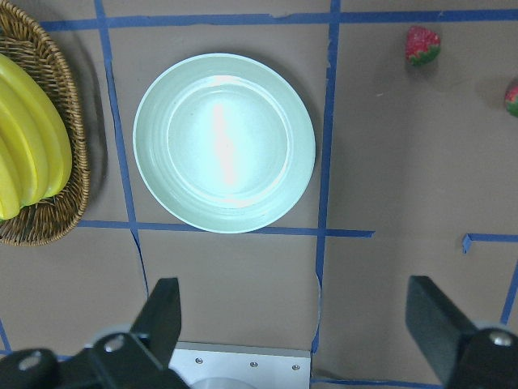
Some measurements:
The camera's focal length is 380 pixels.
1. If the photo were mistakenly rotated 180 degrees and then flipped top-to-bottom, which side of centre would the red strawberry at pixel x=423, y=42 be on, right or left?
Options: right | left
left
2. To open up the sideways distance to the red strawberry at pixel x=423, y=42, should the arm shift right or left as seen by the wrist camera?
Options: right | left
left
